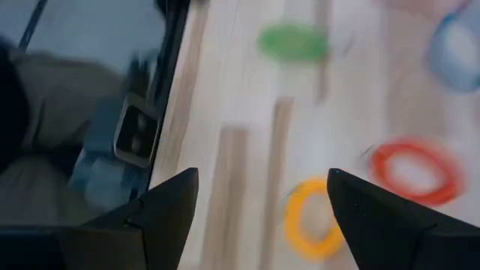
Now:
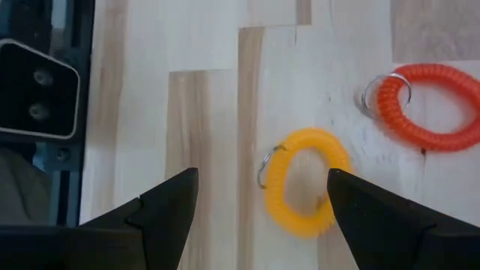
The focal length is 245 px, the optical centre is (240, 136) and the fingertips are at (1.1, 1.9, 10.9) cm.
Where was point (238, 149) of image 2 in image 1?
[266, 190]
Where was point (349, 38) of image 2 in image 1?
[353, 113]
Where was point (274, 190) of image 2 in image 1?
[291, 222]
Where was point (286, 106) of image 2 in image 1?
[305, 159]
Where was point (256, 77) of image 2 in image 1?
[285, 136]
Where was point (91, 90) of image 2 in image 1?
[163, 132]
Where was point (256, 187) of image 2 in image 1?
[277, 220]
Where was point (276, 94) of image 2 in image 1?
[298, 150]
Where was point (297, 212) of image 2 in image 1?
[309, 241]
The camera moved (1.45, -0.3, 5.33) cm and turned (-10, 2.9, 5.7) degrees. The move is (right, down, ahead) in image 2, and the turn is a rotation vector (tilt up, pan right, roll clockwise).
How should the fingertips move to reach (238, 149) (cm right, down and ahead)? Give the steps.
Match in image 1: (266, 190)
Lens distortion: small
With the camera's turn undone = (266, 190) rotated by (10, -2.9, -5.7) degrees = (256, 144)
Shift in x = 256 - 238 = 18 px
Pixels from centre = 256 - 240 = 16 px
Depth = (focal length * move right - pixels from centre * move ahead) / shift = (245 * 1.45 - 16 * 5.33) / 18 = (355.25 - 85.28) / 18 = 269.97 / 18 = 15.0 cm
Right of the camera = (x - centre x) * depth / focal length = (238 - 240) * 15.0 / 245 = -0.1 cm
Down from the camera = (y - centre y) * depth / focal length = (149 - 136) * 15.0 / 245 = 0.8 cm
Offset = (right, down, depth) - fingertips = (-0.1, 0.8, 15.0) - (1.1, 1.9, 10.9) = (-1.2, -1.1, 4.1) cm
Between the fingers? no
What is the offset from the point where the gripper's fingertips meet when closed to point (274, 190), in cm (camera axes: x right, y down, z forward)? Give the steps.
Match in image 1: (291, 222)
Lens distortion: small, but the shift is too small to rely on once the turn is undone
Depth by eye: about 13.0 cm
Right of the camera = (x - centre x) * depth / focal length = (274 - 240) * 13.0 / 245 = 1.8 cm
Down from the camera = (y - centre y) * depth / focal length = (190 - 136) * 13.0 / 245 = 2.9 cm
Offset = (right, down, depth) - fingertips = (1.8, 2.9, 13.0) - (1.1, 1.9, 10.9) = (0.7, 1.0, 2.1) cm
Between the fingers? no
